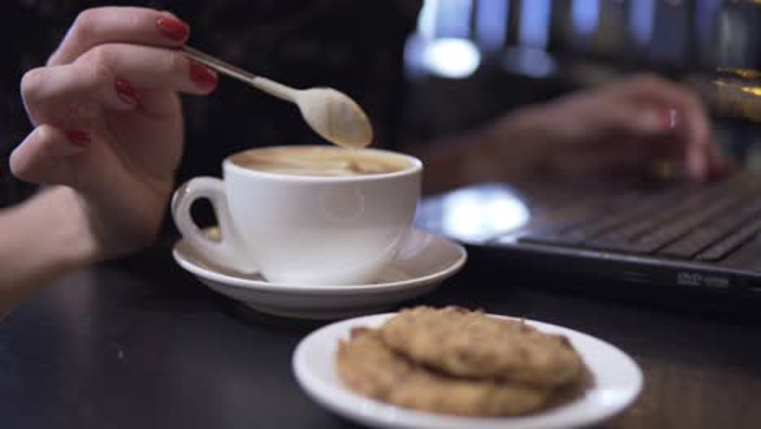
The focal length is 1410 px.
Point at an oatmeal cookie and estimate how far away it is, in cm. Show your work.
Pixel: (426, 382)
Edges: (337, 359), (543, 405)
Size in the image = √((543 − 337)² + (405 − 359)²) = 211 px
Physical size ≈ 8.3 cm
Distance from the camera = focal length × physical size / size in the image = 1410 × 8.3 / 211 = 55.5 cm
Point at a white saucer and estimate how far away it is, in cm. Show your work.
Pixel: (335, 299)
Edges: (182, 267), (462, 264)
Size in the image = √((462 − 182)² + (267 − 264)²) = 280 px
Physical size ≈ 13.9 cm
Distance from the camera = focal length × physical size / size in the image = 1410 × 13.9 / 280 = 70.0 cm
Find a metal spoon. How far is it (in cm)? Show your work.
Pixel: (308, 101)
Edges: (182, 47), (371, 134)
Size in the image = √((371 − 182)² + (134 − 47)²) = 208 px
Physical size ≈ 10.6 cm
Distance from the camera = focal length × physical size / size in the image = 1410 × 10.6 / 208 = 71.9 cm
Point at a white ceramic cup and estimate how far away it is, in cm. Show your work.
Pixel: (303, 221)
Edges: (176, 221), (413, 218)
Size in the image = √((413 − 176)² + (221 − 218)²) = 237 px
Physical size ≈ 12.0 cm
Distance from the camera = focal length × physical size / size in the image = 1410 × 12.0 / 237 = 71.4 cm
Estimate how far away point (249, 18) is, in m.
1.027
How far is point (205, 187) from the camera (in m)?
0.746
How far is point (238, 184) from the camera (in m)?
0.716
